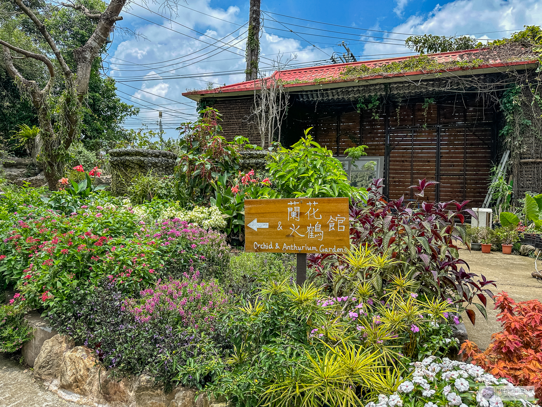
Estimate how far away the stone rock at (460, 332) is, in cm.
210.5
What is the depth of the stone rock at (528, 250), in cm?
584.0
